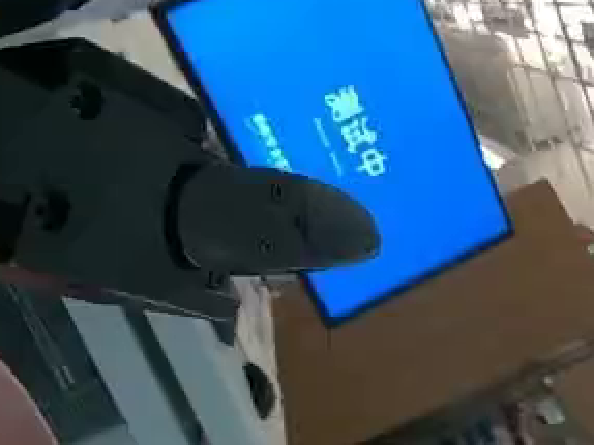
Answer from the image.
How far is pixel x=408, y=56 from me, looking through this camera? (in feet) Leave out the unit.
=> 3.9
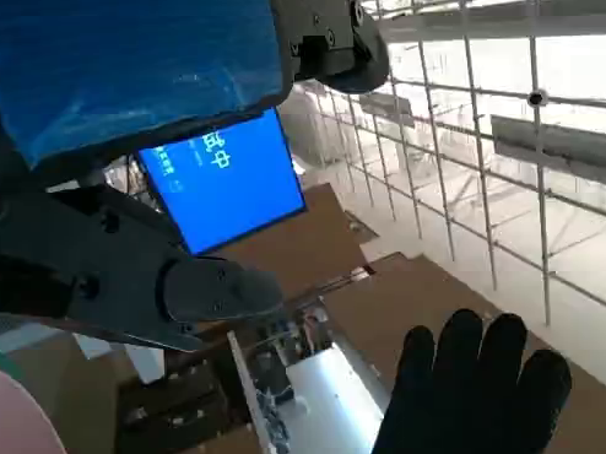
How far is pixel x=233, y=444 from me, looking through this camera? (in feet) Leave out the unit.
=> 8.1
